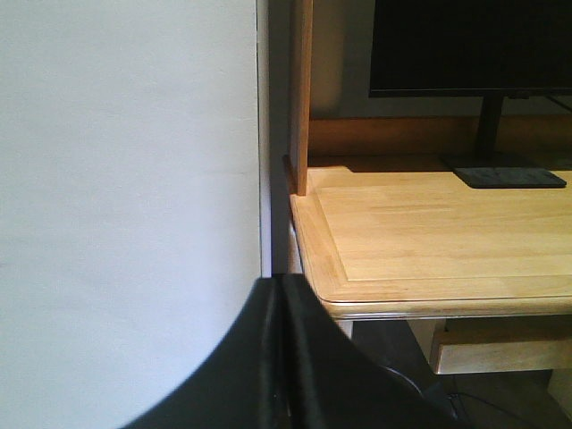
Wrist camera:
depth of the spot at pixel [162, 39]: 65.0 centimetres
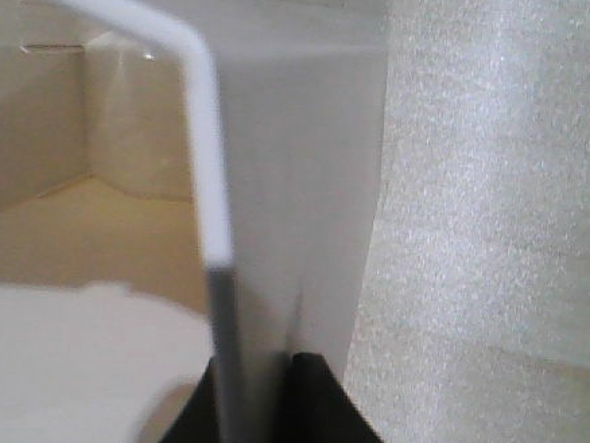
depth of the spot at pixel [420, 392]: 82.1 centimetres
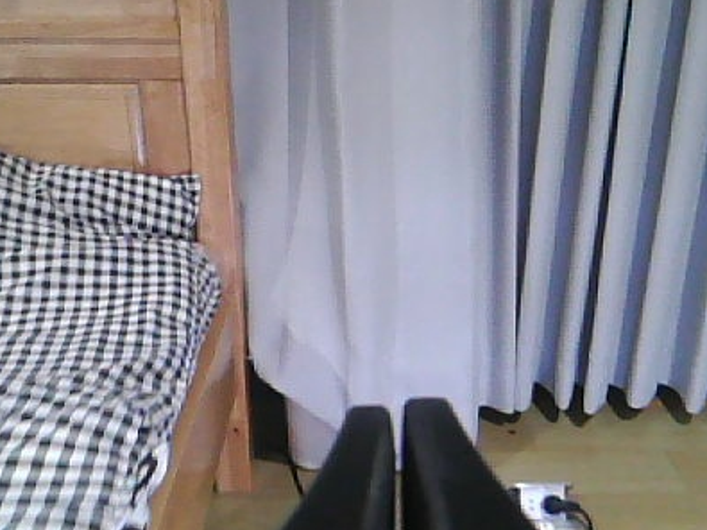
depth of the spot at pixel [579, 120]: 154.7 centimetres
